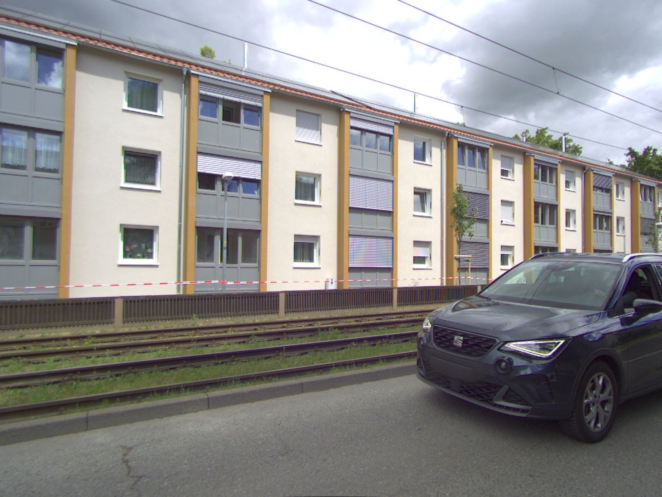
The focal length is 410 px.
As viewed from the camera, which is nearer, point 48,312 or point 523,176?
point 48,312

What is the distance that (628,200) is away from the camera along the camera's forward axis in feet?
106

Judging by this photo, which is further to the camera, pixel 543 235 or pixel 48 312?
pixel 543 235

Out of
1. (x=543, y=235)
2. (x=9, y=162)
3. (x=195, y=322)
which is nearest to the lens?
(x=195, y=322)

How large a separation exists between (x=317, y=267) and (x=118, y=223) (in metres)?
7.99

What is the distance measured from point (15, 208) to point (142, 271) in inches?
161

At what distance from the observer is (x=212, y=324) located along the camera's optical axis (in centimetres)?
946

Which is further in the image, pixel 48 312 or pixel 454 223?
pixel 454 223

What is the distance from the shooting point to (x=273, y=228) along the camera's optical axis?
56.5 feet

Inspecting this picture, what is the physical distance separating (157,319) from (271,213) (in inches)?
323

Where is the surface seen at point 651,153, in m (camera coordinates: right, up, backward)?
(30.81, 8.73, -38.88)

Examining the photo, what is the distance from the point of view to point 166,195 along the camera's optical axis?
1510 cm

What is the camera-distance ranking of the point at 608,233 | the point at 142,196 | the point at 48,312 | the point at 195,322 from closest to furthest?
the point at 48,312 → the point at 195,322 → the point at 142,196 → the point at 608,233

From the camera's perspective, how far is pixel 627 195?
106ft

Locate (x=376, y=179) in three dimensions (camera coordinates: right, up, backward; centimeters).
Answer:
(214, 312, -1931)

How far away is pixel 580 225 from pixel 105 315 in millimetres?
30170

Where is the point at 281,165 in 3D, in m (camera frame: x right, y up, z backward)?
(-2.13, 3.42, -17.43)

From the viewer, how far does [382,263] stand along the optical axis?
19.4 m

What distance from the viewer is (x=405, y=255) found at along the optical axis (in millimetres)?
20777

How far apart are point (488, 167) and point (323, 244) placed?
11441 mm

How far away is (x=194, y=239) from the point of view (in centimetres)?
1525

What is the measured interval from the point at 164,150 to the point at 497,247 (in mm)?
18911

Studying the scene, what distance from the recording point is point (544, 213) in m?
26.2
